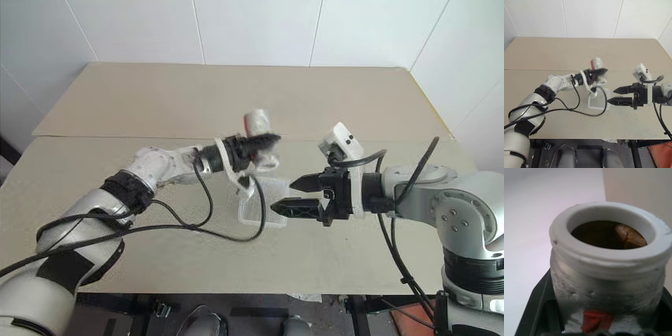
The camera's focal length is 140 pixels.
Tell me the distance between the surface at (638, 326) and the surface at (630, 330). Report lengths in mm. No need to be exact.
4 millimetres
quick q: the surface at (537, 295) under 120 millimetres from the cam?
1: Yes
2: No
1
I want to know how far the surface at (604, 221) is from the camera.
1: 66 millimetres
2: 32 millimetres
1
